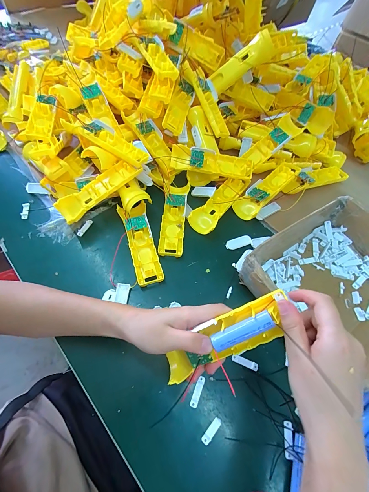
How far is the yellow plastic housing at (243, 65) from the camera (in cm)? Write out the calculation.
Edge pixels: (212, 93), (272, 39)
Actual size ≈ 16.3 cm
Size in pixels = √((272 − 212)² + (93 − 39)²) = 81 px
Focal length ≈ 230 px
Depth = focal length × actual size ÷ size in pixels = 230 × 16.3 ÷ 81 = 46.3 cm
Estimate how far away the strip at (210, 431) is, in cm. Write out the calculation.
Edge pixels: (219, 419), (203, 443)
Actual size ≈ 3.7 cm
Size in pixels = √((219 − 203)² + (443 − 419)²) = 29 px
Depth = focal length × actual size ÷ size in pixels = 230 × 3.7 ÷ 29 = 29.3 cm
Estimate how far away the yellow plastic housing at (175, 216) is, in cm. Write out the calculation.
Edge pixels: (177, 187), (169, 256)
Actual size ≈ 13.0 cm
Size in pixels = √((177 − 169)² + (256 − 187)²) = 69 px
Depth = focal length × actual size ÷ size in pixels = 230 × 13.0 ÷ 69 = 43.3 cm
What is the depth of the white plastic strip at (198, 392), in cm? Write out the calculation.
Edge pixels: (202, 376), (192, 408)
Actual size ≈ 4.4 cm
Size in pixels = √((202 − 192)² + (408 − 376)²) = 34 px
Depth = focal length × actual size ÷ size in pixels = 230 × 4.4 ÷ 34 = 29.8 cm
